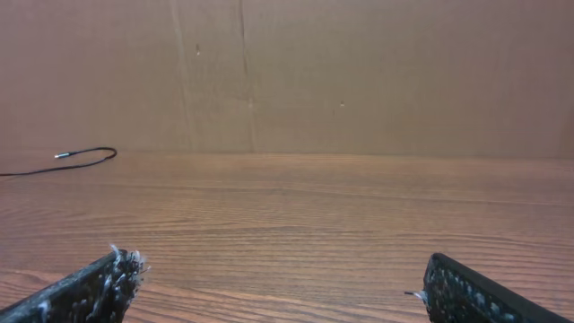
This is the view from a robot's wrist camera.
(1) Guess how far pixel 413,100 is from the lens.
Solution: 562mm
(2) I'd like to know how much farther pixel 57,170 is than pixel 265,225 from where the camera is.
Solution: 202mm
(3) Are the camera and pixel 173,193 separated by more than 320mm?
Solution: yes
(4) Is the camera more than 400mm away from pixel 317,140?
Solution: yes
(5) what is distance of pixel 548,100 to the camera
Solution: 524mm
